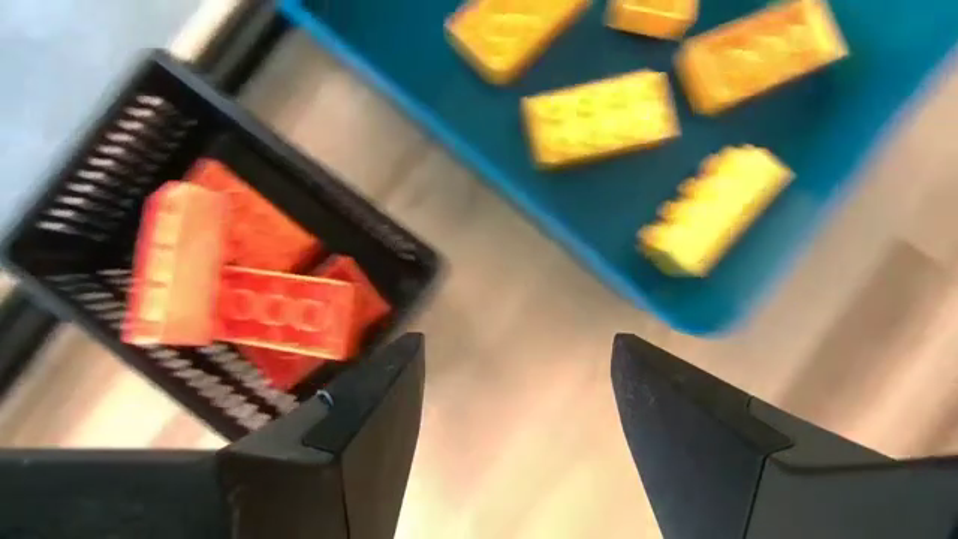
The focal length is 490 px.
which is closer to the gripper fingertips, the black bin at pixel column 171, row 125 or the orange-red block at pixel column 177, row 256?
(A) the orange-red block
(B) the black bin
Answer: A
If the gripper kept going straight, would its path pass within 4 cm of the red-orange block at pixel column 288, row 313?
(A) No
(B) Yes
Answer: A
